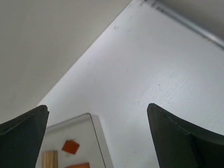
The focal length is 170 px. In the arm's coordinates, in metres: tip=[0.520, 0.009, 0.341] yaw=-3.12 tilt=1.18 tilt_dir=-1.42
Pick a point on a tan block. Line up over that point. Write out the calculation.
Tan block: at (50, 162)
Going straight down, the gripper lands at: (139, 126)
Offset right in the picture ≈ -0.233 m
Offset up in the picture ≈ -0.089 m
Picture right, in the arm's axes = (cos(yaw), sin(yaw)) = (cos(-3.12), sin(-3.12)) = (-1.000, -0.022)
Picture up, in the arm's axes = (-sin(yaw), cos(yaw)) = (0.022, -1.000)
Move = offset right × picture right + offset up × picture up = -0.233 × (-1.000, -0.022) + (-0.089) × (0.022, -1.000) = (0.231, 0.094) m
Goal = tip + move = (0.520, 0.009) + (0.231, 0.094) = (0.751, 0.103) m
Distance to move = √(0.231² + 0.094²) = 0.249 m
Lined up before moving (within 0.02 m)? 0.249 ≥ 0.02, so no
